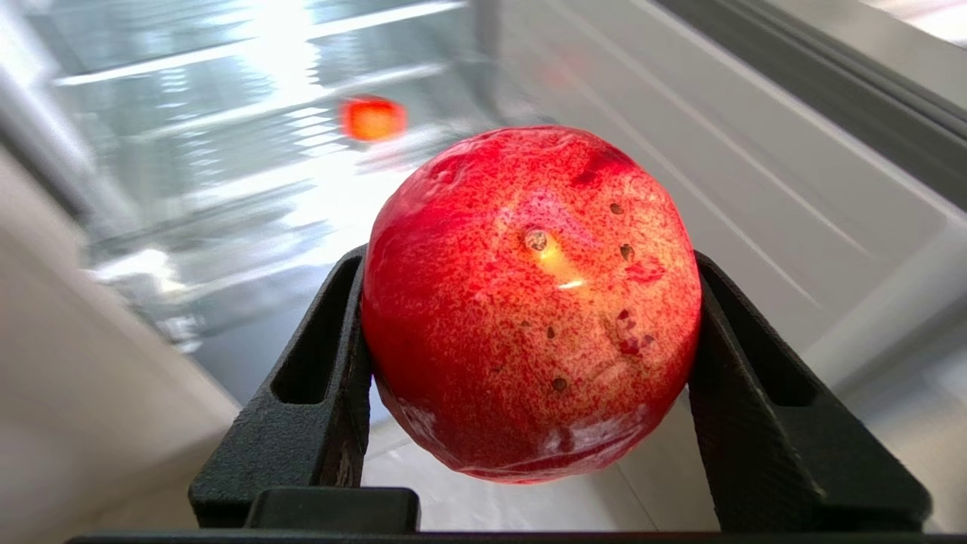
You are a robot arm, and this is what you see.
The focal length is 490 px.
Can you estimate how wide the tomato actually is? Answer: 6.5 centimeters
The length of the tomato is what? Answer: 10.1 centimeters
